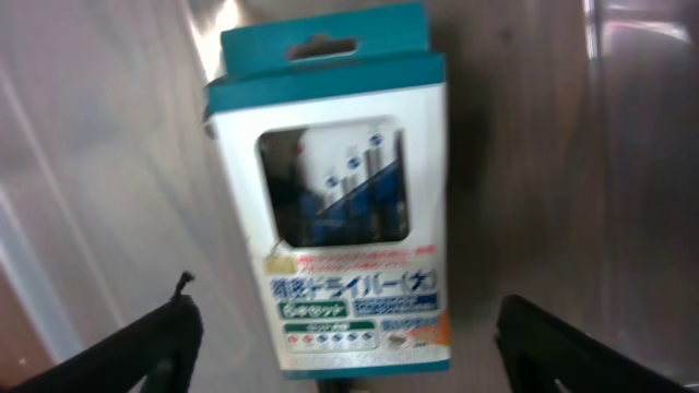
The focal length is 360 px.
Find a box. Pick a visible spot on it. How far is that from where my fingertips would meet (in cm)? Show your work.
Where the fingertips would meet: at (345, 325), depth ~ 9.5 cm
Box: at (329, 132), depth ~ 11.7 cm
Ahead = object depth - fingertip depth = 11.7 - 9.5 = 2.2 cm
Right of the fingertips ~ -0.5 cm
Down from the fingertips ~ -5.5 cm
Straight-line distance = sqrt(ahead**2 + right**2 + down**2) = sqrt(2.2**2 + (-0.5)**2 + (-5.5)**2) = 5.9 cm
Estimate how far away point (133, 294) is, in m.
0.211
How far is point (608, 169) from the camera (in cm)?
15.1
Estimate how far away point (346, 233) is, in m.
0.127
